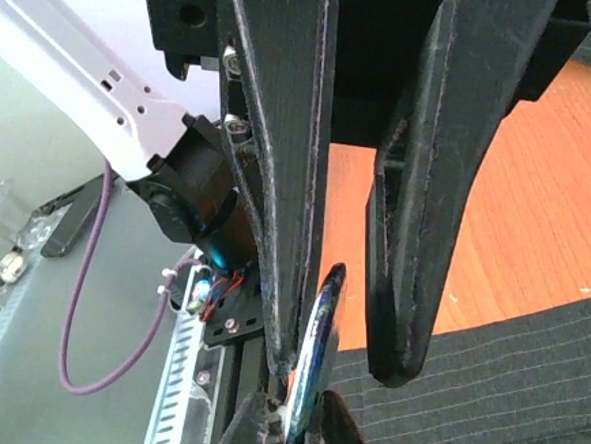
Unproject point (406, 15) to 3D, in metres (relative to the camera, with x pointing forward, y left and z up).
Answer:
(0.117, -0.024, 0.045)

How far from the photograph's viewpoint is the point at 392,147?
0.425ft

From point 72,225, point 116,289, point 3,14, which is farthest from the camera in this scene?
point 72,225

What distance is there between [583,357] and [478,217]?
13.7 cm

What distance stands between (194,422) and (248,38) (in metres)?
0.390

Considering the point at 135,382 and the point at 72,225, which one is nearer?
the point at 135,382

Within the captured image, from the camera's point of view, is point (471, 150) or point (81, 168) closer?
point (471, 150)

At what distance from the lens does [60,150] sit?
88.4 centimetres

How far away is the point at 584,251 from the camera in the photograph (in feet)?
1.128

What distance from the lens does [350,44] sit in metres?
0.126

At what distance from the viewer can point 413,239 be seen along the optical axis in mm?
89

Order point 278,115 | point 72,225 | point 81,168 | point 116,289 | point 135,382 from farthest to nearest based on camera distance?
point 81,168 → point 72,225 → point 116,289 → point 135,382 → point 278,115

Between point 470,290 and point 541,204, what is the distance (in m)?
0.083

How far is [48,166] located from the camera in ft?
2.976

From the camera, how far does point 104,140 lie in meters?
0.401

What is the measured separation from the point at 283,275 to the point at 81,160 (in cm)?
89.3

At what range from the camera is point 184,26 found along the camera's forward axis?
0.135 m

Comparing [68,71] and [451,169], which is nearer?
[451,169]

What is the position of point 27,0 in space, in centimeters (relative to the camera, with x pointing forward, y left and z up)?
(34.7, 17.6, 14.6)

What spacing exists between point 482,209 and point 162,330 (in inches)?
12.68

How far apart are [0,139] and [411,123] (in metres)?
0.938

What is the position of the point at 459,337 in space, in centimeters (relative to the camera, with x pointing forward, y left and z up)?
(34.9, -10.7, -7.5)

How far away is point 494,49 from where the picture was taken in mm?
94
